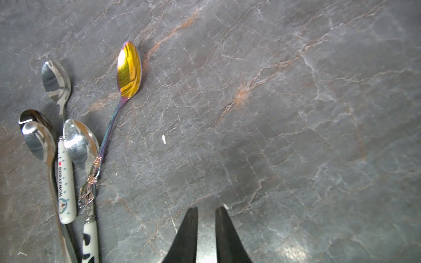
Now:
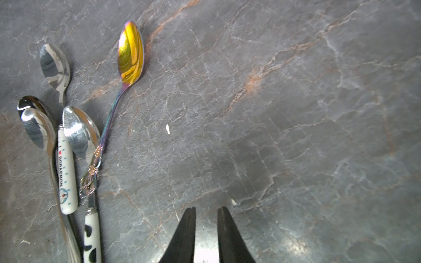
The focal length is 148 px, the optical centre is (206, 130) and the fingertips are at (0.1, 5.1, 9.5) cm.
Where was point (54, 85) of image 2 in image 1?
[54, 99]
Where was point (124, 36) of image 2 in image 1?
[122, 54]
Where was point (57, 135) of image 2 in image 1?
[57, 146]
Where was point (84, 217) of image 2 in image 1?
[83, 226]
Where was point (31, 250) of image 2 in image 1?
[28, 261]
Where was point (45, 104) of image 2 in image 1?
[45, 116]
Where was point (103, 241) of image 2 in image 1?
[101, 249]
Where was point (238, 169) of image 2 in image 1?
[230, 175]
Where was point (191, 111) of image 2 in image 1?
[185, 122]
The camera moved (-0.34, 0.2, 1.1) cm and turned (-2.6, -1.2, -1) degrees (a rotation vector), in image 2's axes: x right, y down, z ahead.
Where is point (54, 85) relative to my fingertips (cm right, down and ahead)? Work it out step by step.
Match in image 1: (54, 99)
Lens distortion: small
Without the rotation = (54, 99) rotated by (2.6, 1.2, 1) degrees = (59, 90)
Parallax in x = 59 - 54 = 5 px, too small to triangulate
Estimated depth ≈ 17.4 cm
Right of the camera ≈ -18.0 cm
Down from the camera ≈ -5.0 cm
From the fingertips = (right, down, depth) - fingertips = (-18.0, -5.0, 17.4) - (0.1, 5.1, 9.5) = (-18.1, -10.1, 7.9) cm
If I closed now, would that point be between the fingertips? no
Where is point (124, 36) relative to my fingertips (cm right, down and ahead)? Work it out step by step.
Match in image 1: (122, 54)
Lens distortion: small, but non-square pixels can throw off triangulation
Estimated depth ≈ 13.8 cm
Right of the camera ≈ -7.7 cm
Down from the camera ≈ -8.2 cm
From the fingertips = (right, down, depth) - fingertips = (-7.7, -8.2, 13.8) - (0.1, 5.1, 9.5) = (-7.8, -13.3, 4.3) cm
If I closed now, would that point be between the fingertips? no
